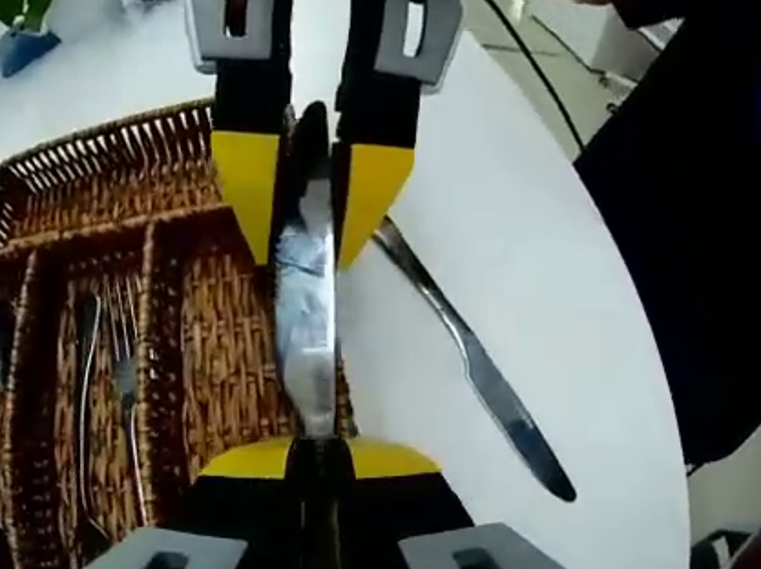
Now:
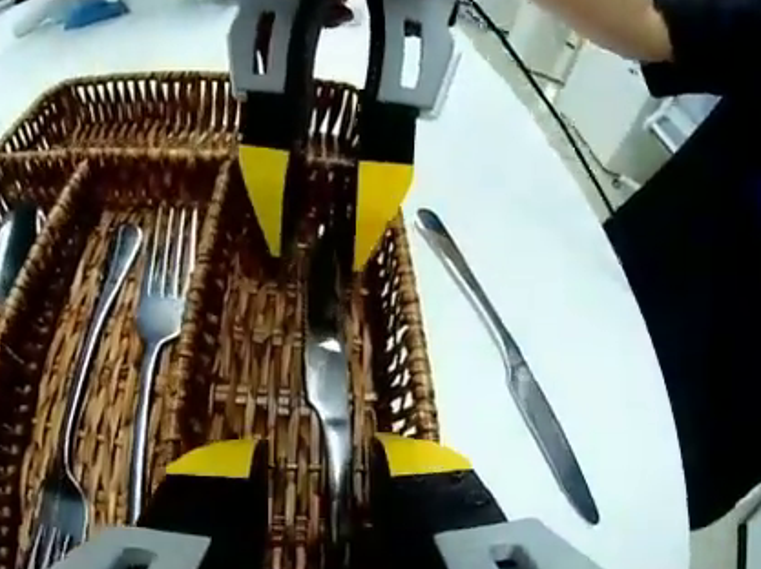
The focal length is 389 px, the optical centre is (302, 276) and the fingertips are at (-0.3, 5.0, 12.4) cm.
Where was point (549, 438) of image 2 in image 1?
[512, 421]
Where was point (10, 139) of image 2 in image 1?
out of view
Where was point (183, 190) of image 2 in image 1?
[126, 254]
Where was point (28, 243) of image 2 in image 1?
[10, 334]
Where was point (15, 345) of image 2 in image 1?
[25, 425]
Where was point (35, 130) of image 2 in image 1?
out of view
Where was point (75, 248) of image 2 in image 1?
[52, 326]
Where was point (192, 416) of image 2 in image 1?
[166, 464]
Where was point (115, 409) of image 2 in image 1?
[115, 463]
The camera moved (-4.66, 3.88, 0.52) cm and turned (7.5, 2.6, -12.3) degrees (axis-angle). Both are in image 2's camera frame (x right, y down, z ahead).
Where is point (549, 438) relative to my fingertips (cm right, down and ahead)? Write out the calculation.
Same point in image 1: (512, 421)
Lens distortion: too large to triangulate
Depth by eye ≈ 16.6 cm
Right of the camera ≈ 13.4 cm
Down from the camera ≈ 8.8 cm
From the fingertips = (right, down, depth) − fingertips = (13.4, 8.8, 16.6) − (-0.3, 5.0, 12.4) = (13.7, 3.8, 4.2) cm
Would the fingertips close on that exact spot? no
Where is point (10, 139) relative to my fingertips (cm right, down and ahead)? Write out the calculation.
Same point in image 1: out of view, so can't triangulate
Depth by eye ≈ 19.5 cm
Right of the camera ≈ -19.9 cm
Down from the camera ≈ -9.3 cm
From the fingertips = (right, down, depth) − fingertips = (-19.9, -9.3, 19.5) − (-0.3, 5.0, 12.4) = (-19.6, -14.3, 7.1) cm
Would the fingertips close on that exact spot? no
